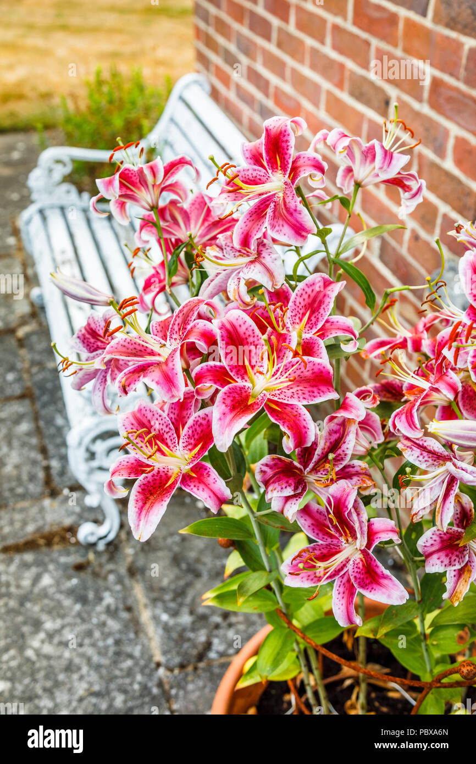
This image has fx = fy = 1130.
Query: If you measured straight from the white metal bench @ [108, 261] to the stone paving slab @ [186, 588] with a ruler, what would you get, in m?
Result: Around 0.683 m
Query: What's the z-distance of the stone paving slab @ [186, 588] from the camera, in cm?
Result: Around 189.4 cm
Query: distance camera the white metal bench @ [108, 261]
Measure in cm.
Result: Around 221.0 cm
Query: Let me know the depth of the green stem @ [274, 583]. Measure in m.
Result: Around 1.314 m
